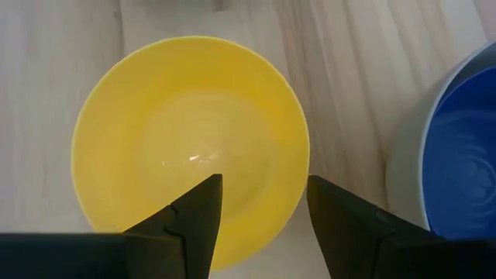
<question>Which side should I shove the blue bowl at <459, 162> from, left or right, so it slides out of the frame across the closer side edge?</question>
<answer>Left</answer>
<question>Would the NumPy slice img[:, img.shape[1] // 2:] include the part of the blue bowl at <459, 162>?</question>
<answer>Yes</answer>
